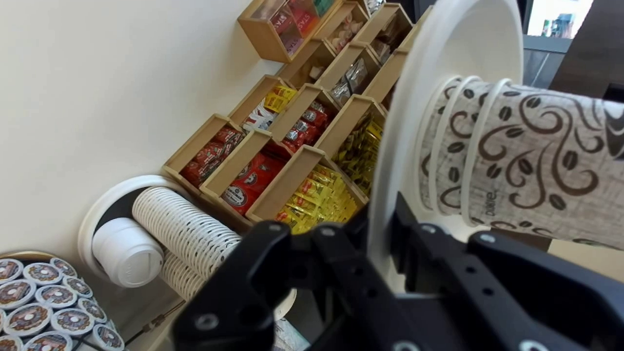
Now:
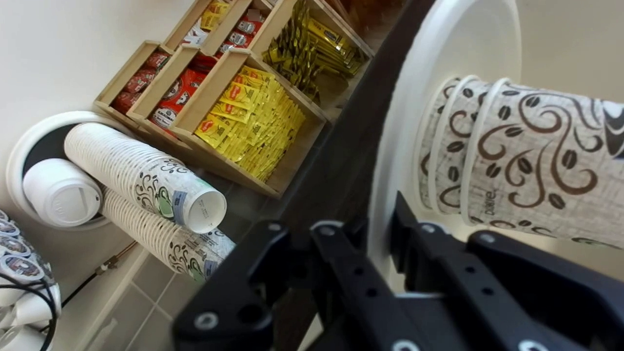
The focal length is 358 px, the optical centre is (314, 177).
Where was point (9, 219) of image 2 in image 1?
[80, 277]
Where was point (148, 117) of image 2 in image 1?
[221, 195]
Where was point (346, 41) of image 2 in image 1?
hidden
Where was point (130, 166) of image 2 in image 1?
[210, 247]
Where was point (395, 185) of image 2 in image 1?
moved
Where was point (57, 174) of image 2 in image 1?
[130, 238]
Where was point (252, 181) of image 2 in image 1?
hidden
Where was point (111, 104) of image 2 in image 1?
[180, 172]
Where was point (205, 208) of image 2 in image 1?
hidden
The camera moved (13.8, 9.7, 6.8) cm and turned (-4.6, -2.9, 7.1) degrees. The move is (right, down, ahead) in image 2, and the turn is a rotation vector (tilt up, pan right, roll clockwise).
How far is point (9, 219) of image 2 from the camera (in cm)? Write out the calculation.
Match in image 1: (80, 277)
Lens distortion: small
With the camera's turn undone = (80, 277) rotated by (4.6, 2.9, -7.1) degrees = (121, 270)
Disparity in x = 121 - 9 = 112 px
Pixels from centre = 121 - 314 = -193 px
Depth = (focal length * move right - pixels from centre * move ahead) / disparity = (358 * 13.8 - (-193) * 6.8) / 112 = (4940.4 - (-1312.4)) / 112 = 6252.8 / 112 = 55.8 cm
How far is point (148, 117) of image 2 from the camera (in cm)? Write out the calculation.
Match in image 1: (221, 195)
Lens distortion: small
With the camera's turn undone = (221, 195) rotated by (4.6, 2.9, -7.1) degrees = (241, 176)
Disparity in x = 241 - 148 = 93 px
Pixels from centre = 241 - 314 = -73 px
Depth = (focal length * move right - pixels from centre * move ahead) / disparity = (358 * 13.8 - (-73) * 6.8) / 93 = (4940.4 - (-496.4)) / 93 = 5436.8 / 93 = 58.5 cm
